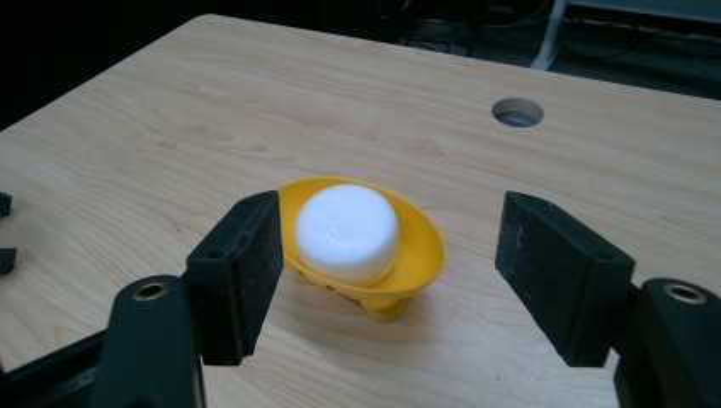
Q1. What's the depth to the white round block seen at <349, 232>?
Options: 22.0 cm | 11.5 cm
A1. 22.0 cm

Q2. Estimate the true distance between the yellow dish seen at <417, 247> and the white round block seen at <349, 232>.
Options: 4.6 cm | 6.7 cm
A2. 4.6 cm

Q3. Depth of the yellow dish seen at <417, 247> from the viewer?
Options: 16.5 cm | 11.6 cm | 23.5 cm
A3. 23.5 cm

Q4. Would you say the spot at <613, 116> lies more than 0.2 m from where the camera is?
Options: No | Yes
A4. Yes

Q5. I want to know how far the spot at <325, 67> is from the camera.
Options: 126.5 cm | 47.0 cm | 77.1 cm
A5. 47.0 cm

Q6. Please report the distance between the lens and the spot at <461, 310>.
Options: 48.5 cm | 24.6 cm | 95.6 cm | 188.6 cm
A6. 24.6 cm

